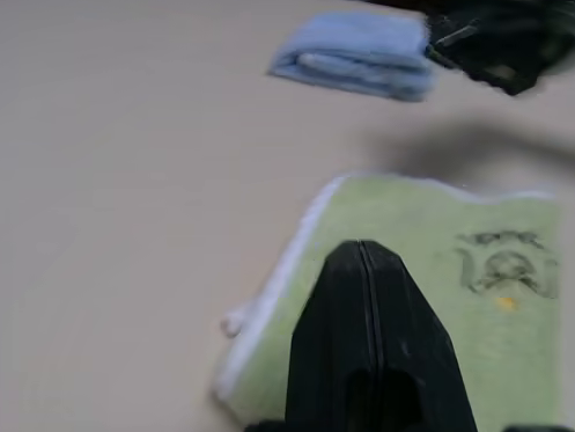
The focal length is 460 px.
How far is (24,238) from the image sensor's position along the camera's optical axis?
11.28 inches

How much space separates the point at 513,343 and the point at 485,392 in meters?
0.030

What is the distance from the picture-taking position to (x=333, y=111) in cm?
43.2

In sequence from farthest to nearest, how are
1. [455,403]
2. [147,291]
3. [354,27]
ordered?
[354,27]
[147,291]
[455,403]

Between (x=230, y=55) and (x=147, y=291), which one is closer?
(x=147, y=291)

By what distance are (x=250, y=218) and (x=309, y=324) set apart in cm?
22.1

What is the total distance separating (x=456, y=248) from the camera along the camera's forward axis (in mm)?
262

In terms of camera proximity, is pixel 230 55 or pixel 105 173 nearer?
pixel 105 173

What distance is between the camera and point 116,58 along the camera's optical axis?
50.3 centimetres

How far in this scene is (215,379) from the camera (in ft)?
0.697

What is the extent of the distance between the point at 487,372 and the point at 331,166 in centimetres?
20.2

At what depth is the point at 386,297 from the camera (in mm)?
90

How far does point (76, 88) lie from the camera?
0.442 metres

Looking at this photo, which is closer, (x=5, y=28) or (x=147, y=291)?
(x=147, y=291)

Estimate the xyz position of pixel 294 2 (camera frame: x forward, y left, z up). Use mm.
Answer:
(704, -11, 329)

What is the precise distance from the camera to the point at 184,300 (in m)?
0.253

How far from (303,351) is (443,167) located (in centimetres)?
31.4

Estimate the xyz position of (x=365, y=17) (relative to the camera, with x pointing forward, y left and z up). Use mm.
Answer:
(526, -91, 230)

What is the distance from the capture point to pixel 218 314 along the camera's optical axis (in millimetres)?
246

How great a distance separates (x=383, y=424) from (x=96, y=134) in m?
0.363

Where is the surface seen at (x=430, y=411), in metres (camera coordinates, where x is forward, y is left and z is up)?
(0.068, -0.022, -0.030)

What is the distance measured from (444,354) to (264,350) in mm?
150

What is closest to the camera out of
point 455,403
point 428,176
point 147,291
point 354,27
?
point 455,403
